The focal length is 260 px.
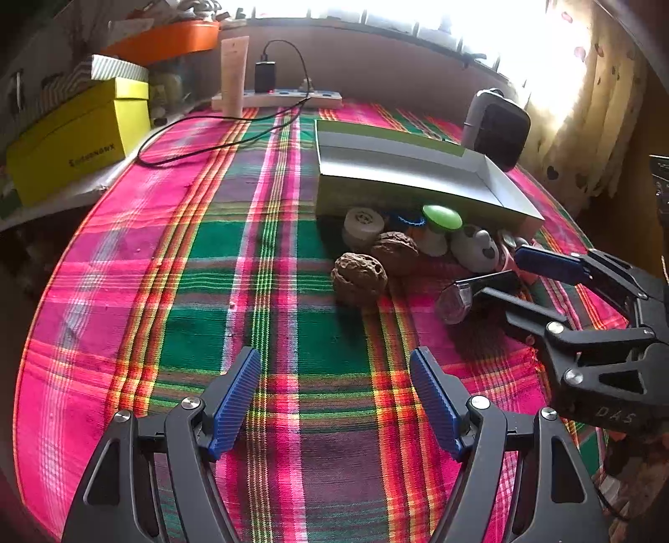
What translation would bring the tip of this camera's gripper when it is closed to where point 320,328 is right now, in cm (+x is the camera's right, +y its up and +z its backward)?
(-0.8, 1.1, -0.8)

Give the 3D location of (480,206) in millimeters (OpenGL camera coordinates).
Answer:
(125, 66, -188)

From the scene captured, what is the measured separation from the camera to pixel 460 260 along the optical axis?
0.602ft

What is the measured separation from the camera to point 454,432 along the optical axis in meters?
0.065

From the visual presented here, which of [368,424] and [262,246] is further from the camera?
[262,246]

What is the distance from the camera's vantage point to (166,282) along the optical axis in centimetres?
14.0

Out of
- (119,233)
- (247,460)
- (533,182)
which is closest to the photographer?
(247,460)

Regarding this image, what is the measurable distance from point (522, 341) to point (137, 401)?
0.626 ft

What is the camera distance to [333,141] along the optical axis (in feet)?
0.899

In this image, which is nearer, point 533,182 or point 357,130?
point 357,130

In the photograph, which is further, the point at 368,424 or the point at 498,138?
the point at 498,138

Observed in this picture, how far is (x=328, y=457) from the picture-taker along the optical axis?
0.097 m

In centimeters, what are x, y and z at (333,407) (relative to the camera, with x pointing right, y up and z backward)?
(-0.1, -5.8, -11.2)

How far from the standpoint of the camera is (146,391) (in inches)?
3.87

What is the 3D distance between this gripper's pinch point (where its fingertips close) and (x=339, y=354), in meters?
0.004

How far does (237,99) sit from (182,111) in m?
0.206

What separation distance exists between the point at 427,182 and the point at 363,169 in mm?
74

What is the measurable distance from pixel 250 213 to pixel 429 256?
0.142 metres

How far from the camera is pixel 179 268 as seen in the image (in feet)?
0.488

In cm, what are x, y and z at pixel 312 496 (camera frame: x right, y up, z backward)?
(-1.0, -9.3, -8.4)

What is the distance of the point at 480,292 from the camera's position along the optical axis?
122mm

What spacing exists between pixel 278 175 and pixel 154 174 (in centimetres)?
14.7

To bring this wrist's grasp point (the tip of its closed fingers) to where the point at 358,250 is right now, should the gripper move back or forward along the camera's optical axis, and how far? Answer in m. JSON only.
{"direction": "forward", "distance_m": 0.046}

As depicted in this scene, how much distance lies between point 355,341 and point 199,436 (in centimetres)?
9.3

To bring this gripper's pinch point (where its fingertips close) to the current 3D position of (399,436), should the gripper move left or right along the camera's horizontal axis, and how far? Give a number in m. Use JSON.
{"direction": "right", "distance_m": 0.031}

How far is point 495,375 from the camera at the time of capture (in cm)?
13.1

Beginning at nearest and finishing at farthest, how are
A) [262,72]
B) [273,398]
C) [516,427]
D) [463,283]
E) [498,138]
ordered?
[516,427] → [273,398] → [463,283] → [498,138] → [262,72]
